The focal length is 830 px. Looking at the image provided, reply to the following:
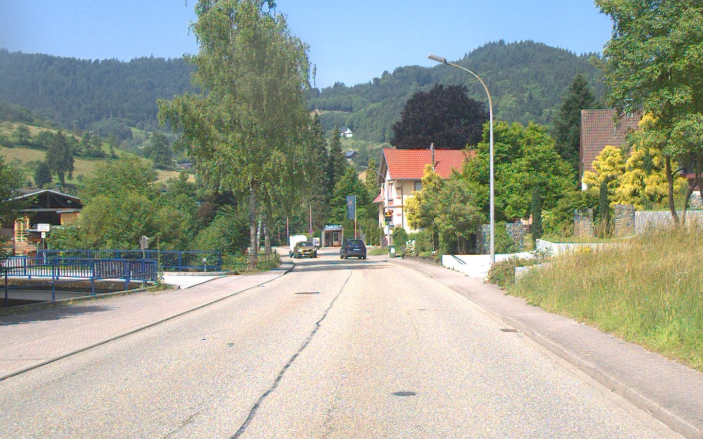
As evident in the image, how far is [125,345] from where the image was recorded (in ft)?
44.9

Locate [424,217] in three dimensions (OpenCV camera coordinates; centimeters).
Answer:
(454, -13, 5162)

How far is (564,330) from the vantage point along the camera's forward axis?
43.0ft

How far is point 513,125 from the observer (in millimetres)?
57514

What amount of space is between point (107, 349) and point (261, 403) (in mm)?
5945

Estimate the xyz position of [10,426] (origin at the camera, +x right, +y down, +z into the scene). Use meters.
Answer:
(-3.00, 1.75, 7.51)

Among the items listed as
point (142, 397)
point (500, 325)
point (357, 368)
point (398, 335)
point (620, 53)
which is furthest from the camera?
point (620, 53)

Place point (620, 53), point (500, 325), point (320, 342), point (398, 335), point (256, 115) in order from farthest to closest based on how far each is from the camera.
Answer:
point (256, 115)
point (620, 53)
point (500, 325)
point (398, 335)
point (320, 342)

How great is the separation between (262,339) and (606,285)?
6419 millimetres

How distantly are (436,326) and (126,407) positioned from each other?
7.87 meters

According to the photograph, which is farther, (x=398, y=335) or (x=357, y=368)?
(x=398, y=335)

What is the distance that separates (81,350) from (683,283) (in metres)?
9.01

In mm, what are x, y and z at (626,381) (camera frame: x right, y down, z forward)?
(2862, 1612, 8479)

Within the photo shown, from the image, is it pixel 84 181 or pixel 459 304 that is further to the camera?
pixel 84 181

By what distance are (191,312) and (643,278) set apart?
1104 centimetres

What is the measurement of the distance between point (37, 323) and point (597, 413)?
15.0m

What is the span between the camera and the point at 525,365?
10357mm

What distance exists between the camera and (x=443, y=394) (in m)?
8.32

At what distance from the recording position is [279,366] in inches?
409

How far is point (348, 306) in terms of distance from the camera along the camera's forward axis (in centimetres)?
1993

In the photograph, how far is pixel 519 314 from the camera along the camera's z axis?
16.8 metres

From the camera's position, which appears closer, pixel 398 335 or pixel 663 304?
pixel 663 304

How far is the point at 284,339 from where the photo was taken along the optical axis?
13.3 m
